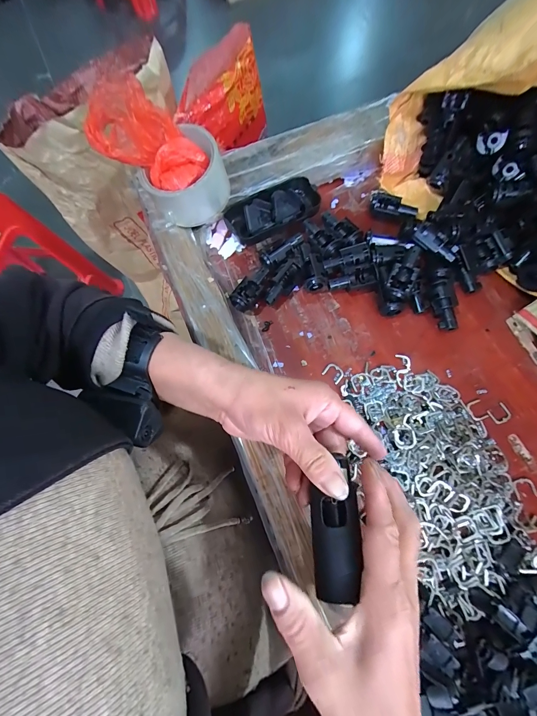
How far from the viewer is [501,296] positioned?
342 millimetres

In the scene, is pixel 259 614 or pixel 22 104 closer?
pixel 259 614

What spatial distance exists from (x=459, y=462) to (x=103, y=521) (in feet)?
0.93

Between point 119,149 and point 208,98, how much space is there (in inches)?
14.94

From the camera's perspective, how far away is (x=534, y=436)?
0.972 ft

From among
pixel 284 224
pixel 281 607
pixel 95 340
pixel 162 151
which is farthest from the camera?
pixel 284 224

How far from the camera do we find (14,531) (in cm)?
12.4

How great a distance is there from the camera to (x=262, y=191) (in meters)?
0.36

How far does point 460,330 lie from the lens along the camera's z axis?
333 mm

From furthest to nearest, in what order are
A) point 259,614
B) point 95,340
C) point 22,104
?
point 22,104
point 259,614
point 95,340

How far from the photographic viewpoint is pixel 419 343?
328mm

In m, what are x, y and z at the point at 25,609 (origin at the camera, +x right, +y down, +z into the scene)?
(-0.089, 0.092, 0.114)

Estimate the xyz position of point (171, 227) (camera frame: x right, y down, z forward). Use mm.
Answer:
(-112, -151, 359)

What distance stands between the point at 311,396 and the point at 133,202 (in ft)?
2.29

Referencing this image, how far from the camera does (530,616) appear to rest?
24.0 centimetres

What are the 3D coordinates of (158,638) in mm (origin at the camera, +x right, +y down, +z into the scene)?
(-51, 129, 143)

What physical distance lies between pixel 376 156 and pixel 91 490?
17.76 inches

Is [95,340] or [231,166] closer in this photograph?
[95,340]

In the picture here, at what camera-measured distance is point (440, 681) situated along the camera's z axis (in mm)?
225

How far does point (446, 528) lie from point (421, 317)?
20.2 centimetres

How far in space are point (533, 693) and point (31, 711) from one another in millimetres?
316

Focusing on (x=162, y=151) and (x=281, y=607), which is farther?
(x=162, y=151)

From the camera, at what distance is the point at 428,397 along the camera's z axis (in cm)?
30.3
